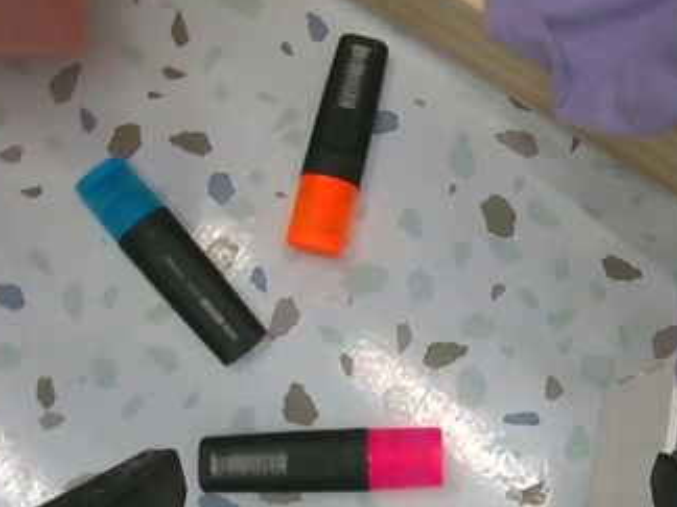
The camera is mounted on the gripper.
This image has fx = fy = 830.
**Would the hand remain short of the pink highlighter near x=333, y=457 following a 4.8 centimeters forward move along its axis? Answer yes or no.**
Yes

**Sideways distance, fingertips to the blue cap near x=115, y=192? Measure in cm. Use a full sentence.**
In the left-right direction, the blue cap near x=115, y=192 is displaced from the claw by 13.3 centimeters to the left.

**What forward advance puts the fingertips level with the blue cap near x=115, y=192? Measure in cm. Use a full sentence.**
Along the tool axis, the blue cap near x=115, y=192 sits beyond the tool tip by 20.8 centimeters.

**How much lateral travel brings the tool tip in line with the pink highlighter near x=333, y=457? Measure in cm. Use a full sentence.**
For the fingers to line up with the pink highlighter near x=333, y=457, the hand should shift 3.6 centimeters to the left.

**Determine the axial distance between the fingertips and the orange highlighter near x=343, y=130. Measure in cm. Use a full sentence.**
Projected onto the approach axis, the distance from the fingertips to the orange highlighter near x=343, y=130 comes to 23.9 centimeters.

